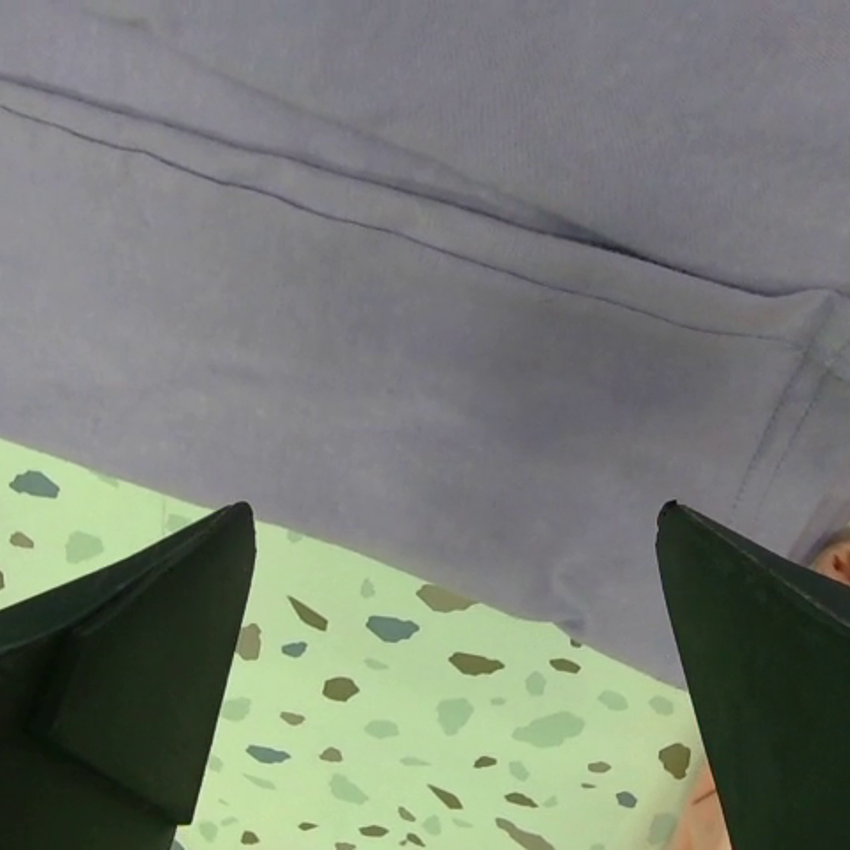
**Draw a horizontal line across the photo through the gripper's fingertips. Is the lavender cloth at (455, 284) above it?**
yes

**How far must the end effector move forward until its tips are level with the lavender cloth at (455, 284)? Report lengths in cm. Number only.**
6.3

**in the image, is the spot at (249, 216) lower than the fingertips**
no

